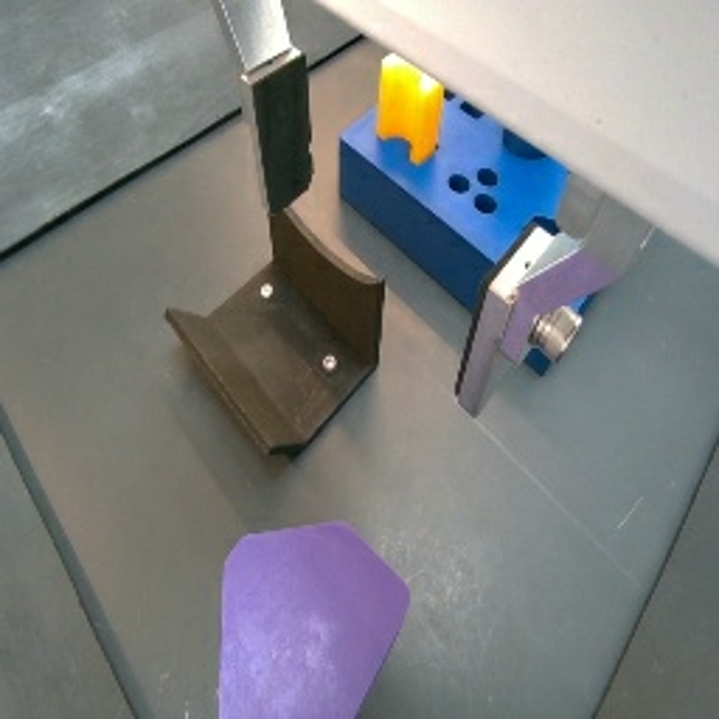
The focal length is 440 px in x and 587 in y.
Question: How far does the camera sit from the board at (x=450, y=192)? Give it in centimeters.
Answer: It's about 36.1 centimetres away.

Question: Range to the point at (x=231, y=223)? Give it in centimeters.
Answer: 41.3 centimetres from the camera.

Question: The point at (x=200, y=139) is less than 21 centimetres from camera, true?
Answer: No.

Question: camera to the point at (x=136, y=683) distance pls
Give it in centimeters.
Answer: Roughly 24.8 centimetres from the viewpoint.

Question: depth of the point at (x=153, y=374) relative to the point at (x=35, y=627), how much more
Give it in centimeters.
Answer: Something like 10.5 centimetres.

